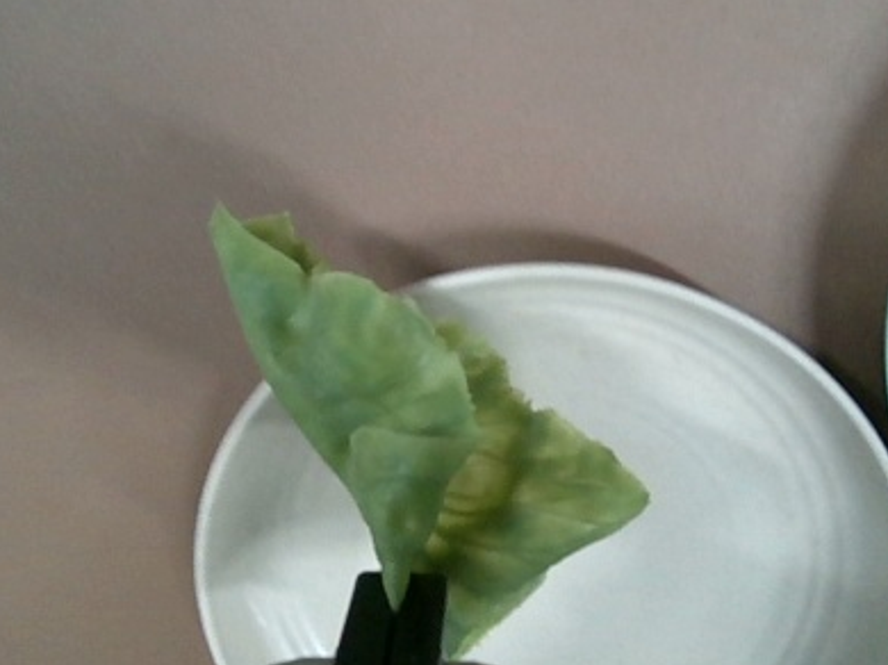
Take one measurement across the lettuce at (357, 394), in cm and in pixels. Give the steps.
Physical span: about 7.9 cm
Opposite edges: (222, 270), (547, 569)
Span in pixels = sqrt((547 - 222)^2 + (569 - 270)^2) = 442 px
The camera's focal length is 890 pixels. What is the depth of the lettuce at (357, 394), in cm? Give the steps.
Depth = focal length * physical span / span in pixels = 890 * 7.9 / 442 = 15.9 cm
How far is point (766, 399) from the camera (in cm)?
22.4
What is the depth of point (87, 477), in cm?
27.2
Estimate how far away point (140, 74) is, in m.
0.233
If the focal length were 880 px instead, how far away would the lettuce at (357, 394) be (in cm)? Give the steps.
Depth = focal length * physical span / span in pixels = 880 * 7.9 / 442 = 15.7 cm
